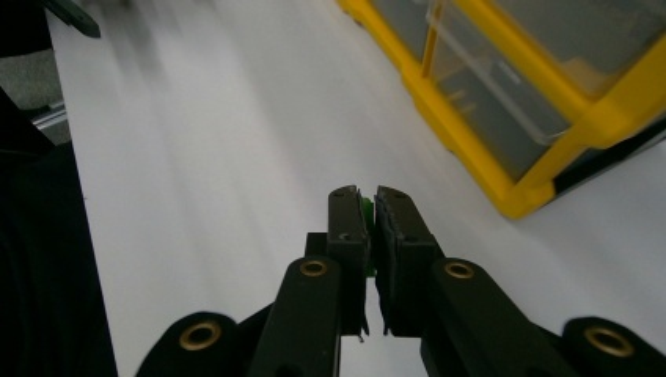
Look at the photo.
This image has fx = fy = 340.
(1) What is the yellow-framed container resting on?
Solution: The yellow-framed container is resting on a white surface.
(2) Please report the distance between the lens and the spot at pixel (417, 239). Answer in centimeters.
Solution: About 7.6 cm from the camera.
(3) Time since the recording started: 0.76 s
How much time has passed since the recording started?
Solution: 0.76 s have passed since the recording started.
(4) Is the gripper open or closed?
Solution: The gripper is nearly closed, with only a narrow gap between its jaws.
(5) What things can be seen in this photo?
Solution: In view are a black gripper with a bit of something green between its jaws, a white surface, a yellow-framed container with clear panels, and some dark objects at the left edge.
